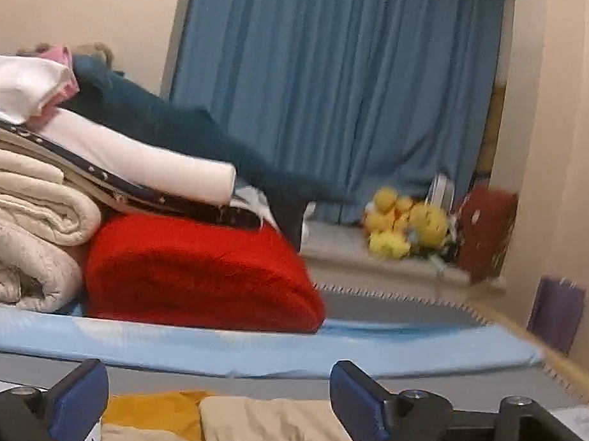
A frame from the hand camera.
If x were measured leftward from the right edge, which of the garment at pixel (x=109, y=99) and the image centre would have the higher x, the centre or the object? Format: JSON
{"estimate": "the object"}
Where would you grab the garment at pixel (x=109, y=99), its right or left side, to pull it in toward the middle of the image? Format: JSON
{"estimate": "right"}
